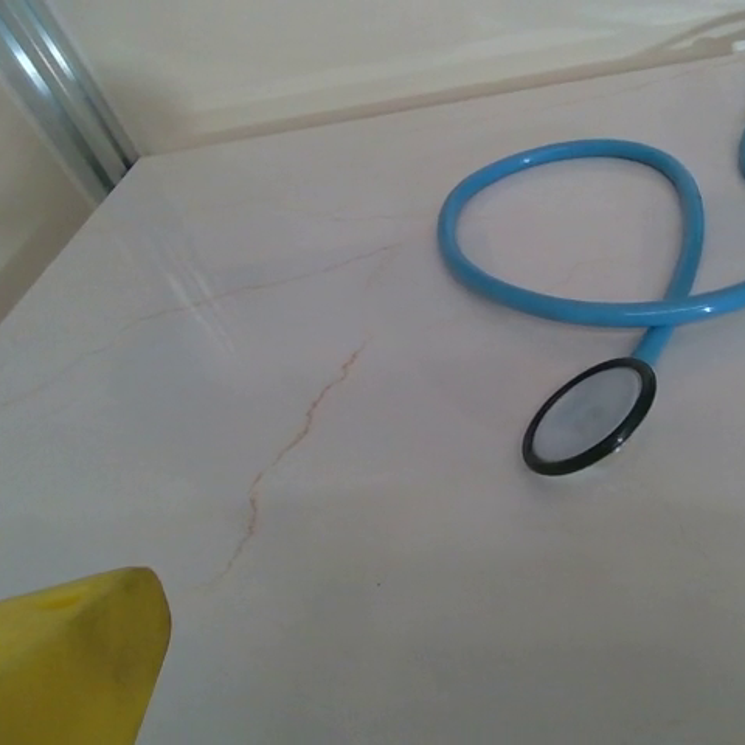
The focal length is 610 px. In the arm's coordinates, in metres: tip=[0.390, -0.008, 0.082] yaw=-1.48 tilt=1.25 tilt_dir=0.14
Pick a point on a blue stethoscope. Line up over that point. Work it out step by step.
Blue stethoscope: pixel (576, 311)
Spot straight below the gripper: (522, 728)
Error right in the image ≈ 0.031 m
Error up in the image ≈ 0.128 m
Image right, in the arm's axes = (cos(yaw), sin(yaw)) = (cos(-1.48), sin(-1.48)) = (0.091, -0.996)
Image up, in the arm's axes = (-sin(yaw), cos(yaw)) = (0.996, 0.091)
Move = error right × image right + error up × image up = 0.031 × (0.091, -0.996) + 0.128 × (0.996, 0.091) = (0.130, -0.019) m
Goal = tip + move = (0.390, -0.008) + (0.130, -0.019) = (0.520, -0.027) m
Distance to move = √(0.130² + (-0.019)²) = 0.131 m
Lined up before moving (within 0.02 m)? 0.131 ≥ 0.02, so no
